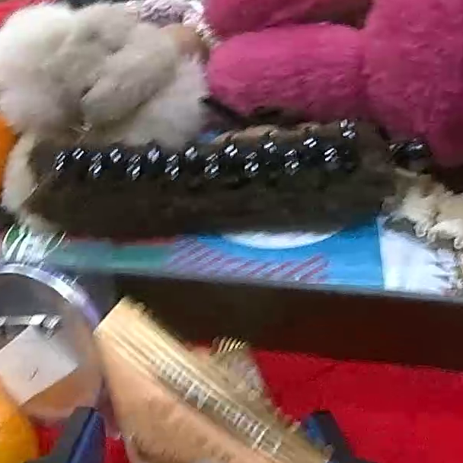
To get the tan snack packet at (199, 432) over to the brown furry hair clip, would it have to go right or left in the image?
right
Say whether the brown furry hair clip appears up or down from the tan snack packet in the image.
up
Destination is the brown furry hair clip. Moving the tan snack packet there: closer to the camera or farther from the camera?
farther
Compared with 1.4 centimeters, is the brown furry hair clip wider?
yes
